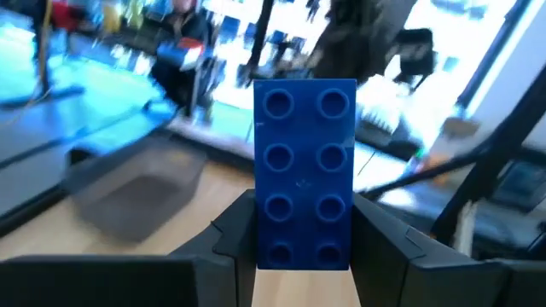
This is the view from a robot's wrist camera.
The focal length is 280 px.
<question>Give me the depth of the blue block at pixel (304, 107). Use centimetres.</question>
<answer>8.7cm</answer>
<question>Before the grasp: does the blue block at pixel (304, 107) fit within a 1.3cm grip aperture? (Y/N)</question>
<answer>N</answer>
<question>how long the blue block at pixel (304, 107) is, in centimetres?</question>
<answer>6.2cm</answer>
